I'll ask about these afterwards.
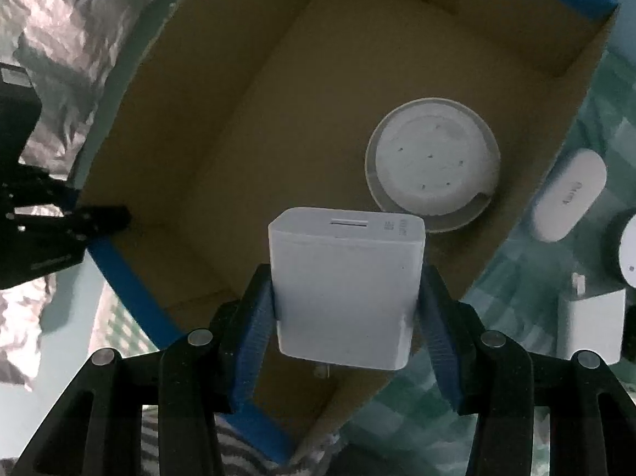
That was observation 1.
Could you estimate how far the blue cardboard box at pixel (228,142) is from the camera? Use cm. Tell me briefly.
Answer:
Around 28 centimetres.
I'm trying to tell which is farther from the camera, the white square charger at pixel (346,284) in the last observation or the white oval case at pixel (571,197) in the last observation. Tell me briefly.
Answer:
That would be the white oval case.
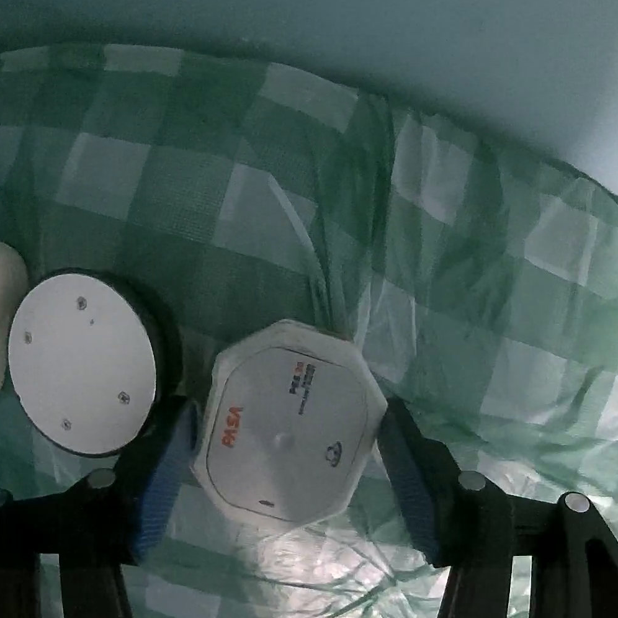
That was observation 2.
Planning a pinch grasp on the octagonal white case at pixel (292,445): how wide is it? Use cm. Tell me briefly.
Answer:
About 5 centimetres across.
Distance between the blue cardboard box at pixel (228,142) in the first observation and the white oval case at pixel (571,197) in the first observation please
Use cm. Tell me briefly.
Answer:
Around 27 centimetres, point to point.
